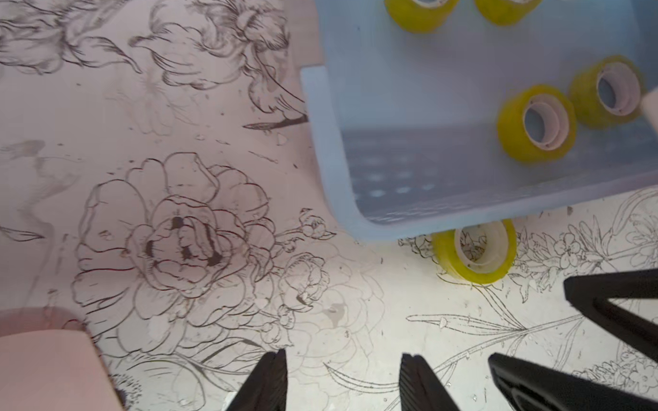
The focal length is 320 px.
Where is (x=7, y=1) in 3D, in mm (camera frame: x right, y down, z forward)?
(-183, -109, 187)

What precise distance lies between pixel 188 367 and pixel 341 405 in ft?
0.288

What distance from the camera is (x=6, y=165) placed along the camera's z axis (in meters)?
0.181

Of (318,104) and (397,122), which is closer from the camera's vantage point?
(318,104)

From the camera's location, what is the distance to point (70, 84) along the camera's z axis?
7.38 inches

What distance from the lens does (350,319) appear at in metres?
0.195

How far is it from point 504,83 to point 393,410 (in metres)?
0.213

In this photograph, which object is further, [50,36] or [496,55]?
[496,55]

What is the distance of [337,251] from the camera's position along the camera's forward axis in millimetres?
197

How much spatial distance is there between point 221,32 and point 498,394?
27.3 centimetres

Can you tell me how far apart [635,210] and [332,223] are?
224 mm

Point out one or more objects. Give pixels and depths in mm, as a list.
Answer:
- storage box (329, 157): 117 mm
- sixth yellow roll (472, 274): 188 mm
- table (50, 207): 182 mm

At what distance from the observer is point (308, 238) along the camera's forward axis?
0.196m

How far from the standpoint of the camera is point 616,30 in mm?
231

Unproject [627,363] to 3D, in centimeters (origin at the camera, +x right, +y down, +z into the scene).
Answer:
(20.3, 10.1, 21.3)

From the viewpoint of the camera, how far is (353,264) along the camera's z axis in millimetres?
197

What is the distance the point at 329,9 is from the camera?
20.6 cm

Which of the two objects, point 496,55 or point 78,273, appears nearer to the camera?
point 78,273
